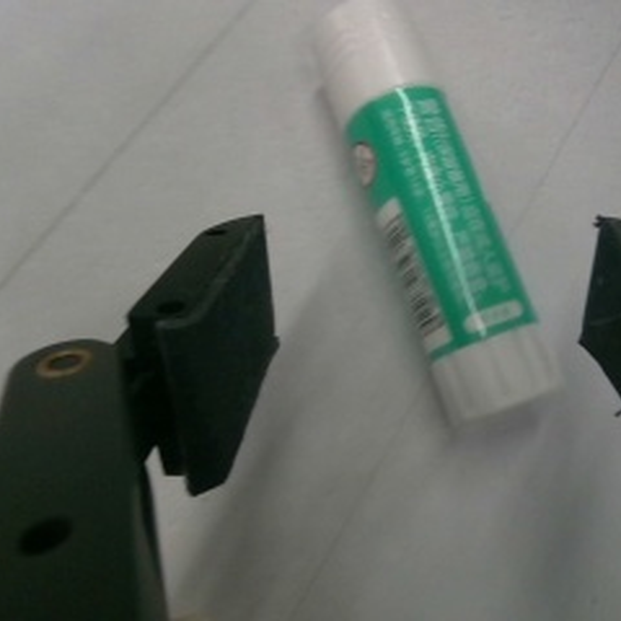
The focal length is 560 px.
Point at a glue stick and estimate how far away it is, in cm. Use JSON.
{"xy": [495, 368], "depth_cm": 11.4}
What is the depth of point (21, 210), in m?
0.128
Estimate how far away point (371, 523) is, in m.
0.122
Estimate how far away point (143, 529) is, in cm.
5.4
